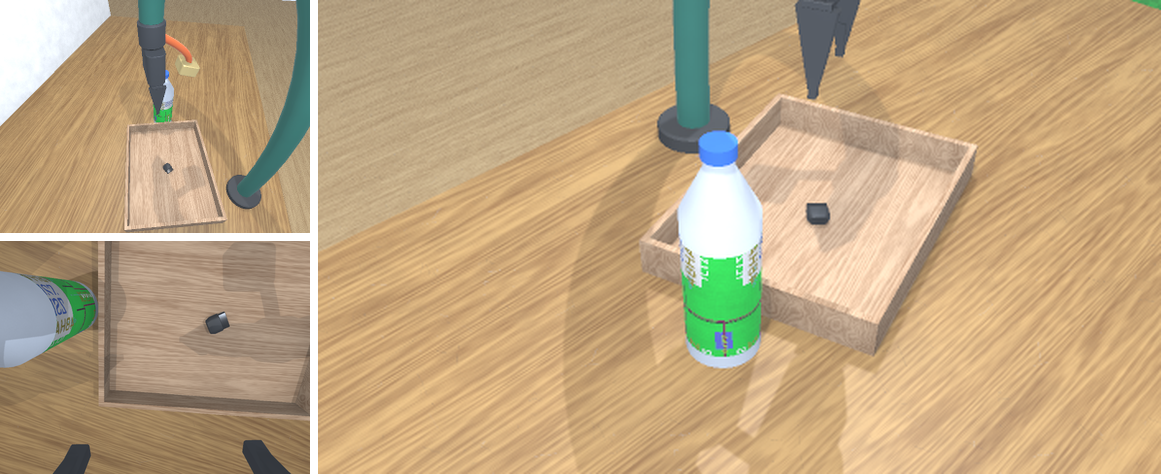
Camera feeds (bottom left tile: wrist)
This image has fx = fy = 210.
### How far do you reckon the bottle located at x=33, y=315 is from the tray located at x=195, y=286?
8.3 inches

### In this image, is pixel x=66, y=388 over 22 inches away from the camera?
No

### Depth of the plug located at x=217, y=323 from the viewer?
11.3 inches

